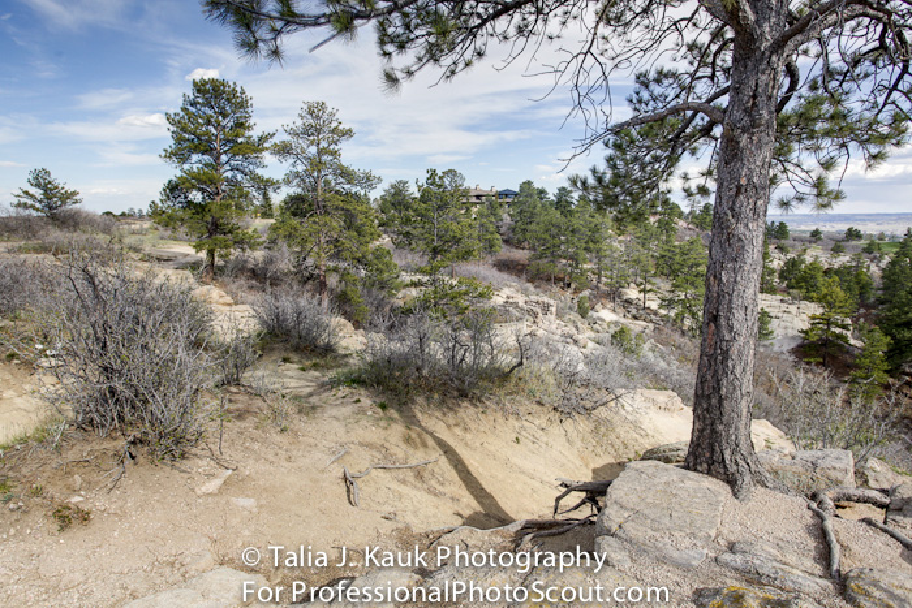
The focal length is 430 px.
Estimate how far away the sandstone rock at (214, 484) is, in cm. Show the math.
Opposite edges: (197, 494), (233, 471)
Physical size ≈ 35.0 cm
Apparent size = sqrt((233 - 197)^2 + (494 - 471)^2) = 43 px
Depth = focal length * physical size / apparent size = 430 * 35.0 / 43 = 350.0 cm
